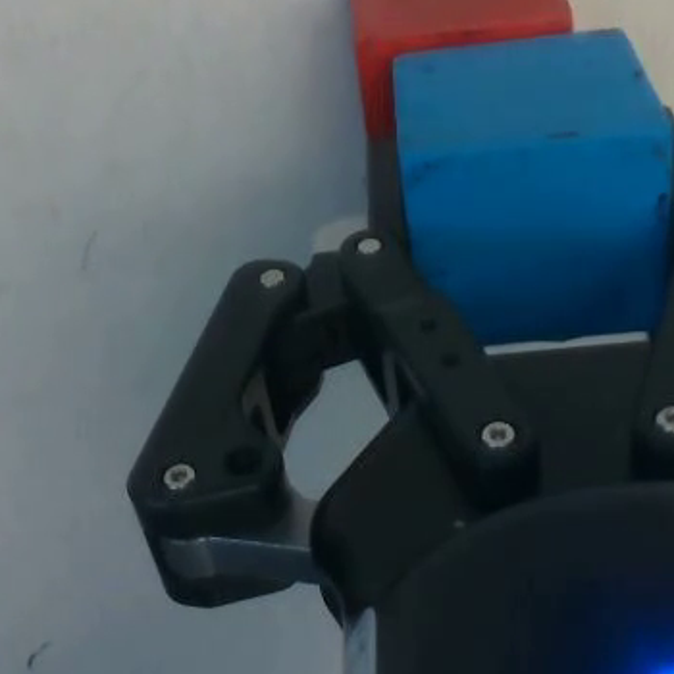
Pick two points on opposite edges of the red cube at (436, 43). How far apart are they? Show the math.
Physical size ~ 4.7 cm
Opposite edges: (356, 57), (573, 22)
Size in the image = sqrt((573 - 356)**2 + (57 - 22)**2) = 220 px
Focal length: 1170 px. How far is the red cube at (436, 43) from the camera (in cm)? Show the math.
Depth = focal length * physical size / size in the image = 1170 * 4.7 / 220 = 25.0 cm
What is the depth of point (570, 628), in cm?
11.0
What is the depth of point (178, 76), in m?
0.307
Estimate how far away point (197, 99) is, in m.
0.311
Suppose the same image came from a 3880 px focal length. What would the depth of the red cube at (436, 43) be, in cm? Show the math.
Depth = focal length * physical size / size in the image = 3880 * 4.7 / 220 = 82.9 cm
